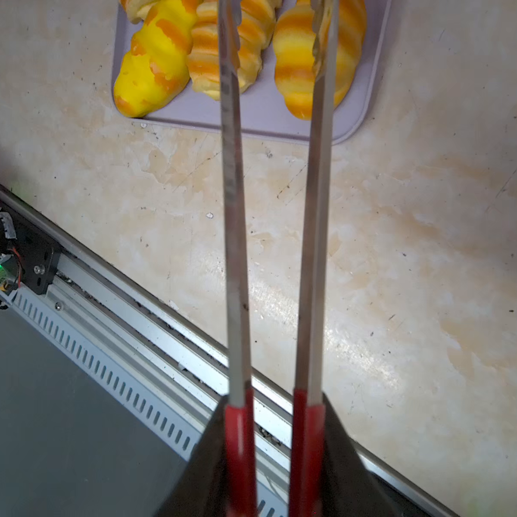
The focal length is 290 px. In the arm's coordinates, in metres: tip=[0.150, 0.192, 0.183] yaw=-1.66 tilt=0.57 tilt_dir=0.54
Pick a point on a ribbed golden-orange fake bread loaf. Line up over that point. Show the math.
Ribbed golden-orange fake bread loaf: pixel (294, 76)
Spot straight below the gripper: (269, 417)
Error right in the picture: about -0.026 m (measured parallel to the ground, though from here the point appears right of the landing spot)
Error up in the picture: about 0.171 m
Picture right, in the arm's axes = (cos(yaw), sin(yaw)) = (cos(-1.66), sin(-1.66)) = (-0.089, -0.996)
Picture up, in the arm's axes = (-sin(yaw), cos(yaw)) = (0.996, -0.089)
Move = error right * picture right + error up * picture up = -0.026 * (-0.089, -0.996) + 0.171 * (0.996, -0.089) = (0.173, 0.011) m
Goal = tip + move = (0.150, 0.192) + (0.173, 0.011) = (0.323, 0.203) m
Distance to move = sqrt(0.173^2 + 0.011^2) = 0.173 m
Lined up before the move (within 0.02 m)? 0.173 >= 0.02, so no
